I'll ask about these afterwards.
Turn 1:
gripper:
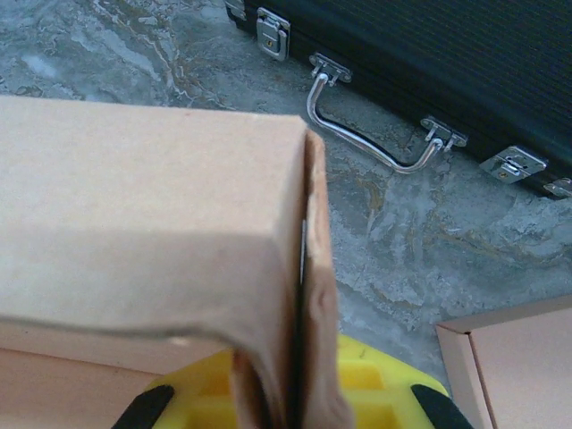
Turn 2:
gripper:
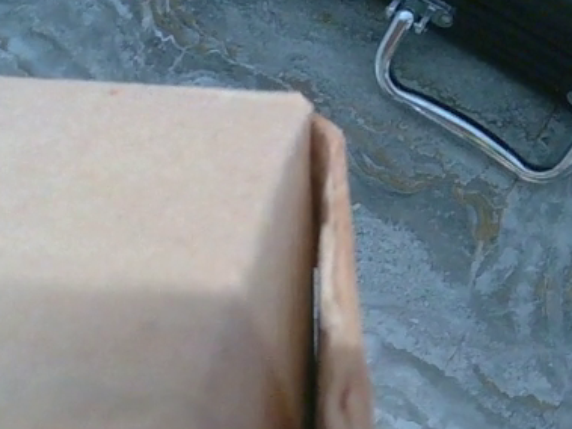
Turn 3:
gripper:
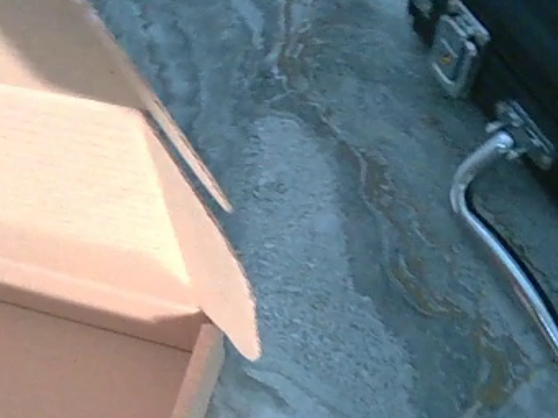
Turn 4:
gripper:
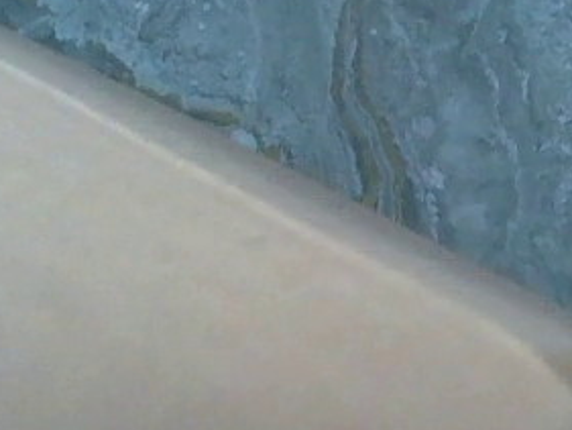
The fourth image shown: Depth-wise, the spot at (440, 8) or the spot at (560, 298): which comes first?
spot at (560, 298)

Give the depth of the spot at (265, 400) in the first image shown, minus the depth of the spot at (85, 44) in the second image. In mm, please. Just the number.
-240

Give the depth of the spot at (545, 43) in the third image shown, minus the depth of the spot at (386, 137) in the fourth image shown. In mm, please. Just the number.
37

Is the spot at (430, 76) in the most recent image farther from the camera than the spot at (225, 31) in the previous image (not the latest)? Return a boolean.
False

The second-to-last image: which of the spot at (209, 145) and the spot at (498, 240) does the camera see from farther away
spot at (209, 145)

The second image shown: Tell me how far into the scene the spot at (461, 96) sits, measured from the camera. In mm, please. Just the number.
285

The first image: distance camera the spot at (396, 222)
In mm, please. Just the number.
266

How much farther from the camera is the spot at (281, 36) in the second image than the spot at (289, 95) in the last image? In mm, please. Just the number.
71

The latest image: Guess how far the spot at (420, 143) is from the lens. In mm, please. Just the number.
206

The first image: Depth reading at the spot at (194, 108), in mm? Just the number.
282

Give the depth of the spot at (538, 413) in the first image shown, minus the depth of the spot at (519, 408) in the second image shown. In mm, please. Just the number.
-46

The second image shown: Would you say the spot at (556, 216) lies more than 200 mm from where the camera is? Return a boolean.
True

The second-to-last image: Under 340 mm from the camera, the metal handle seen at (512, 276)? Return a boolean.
True

